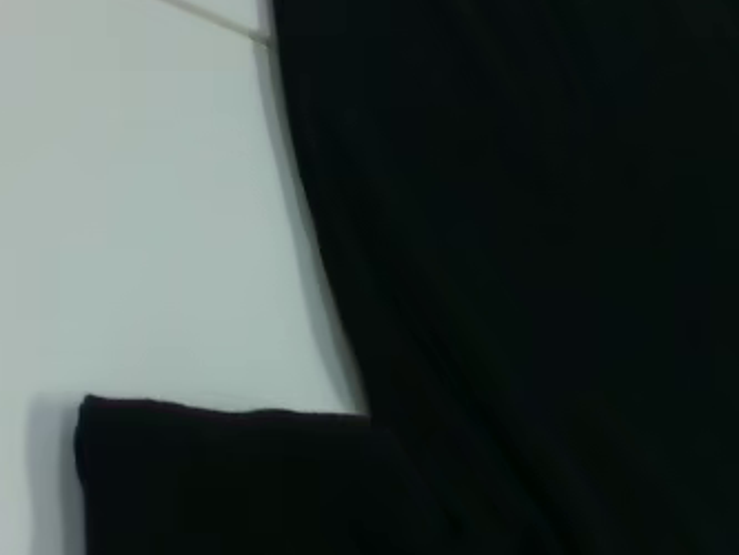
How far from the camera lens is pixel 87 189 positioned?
1.002 ft

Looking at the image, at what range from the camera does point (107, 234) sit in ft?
0.985

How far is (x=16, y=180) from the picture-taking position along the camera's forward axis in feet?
0.965

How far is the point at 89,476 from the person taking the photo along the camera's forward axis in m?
0.253

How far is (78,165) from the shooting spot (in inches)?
12.18

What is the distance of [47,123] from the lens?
31.2 centimetres
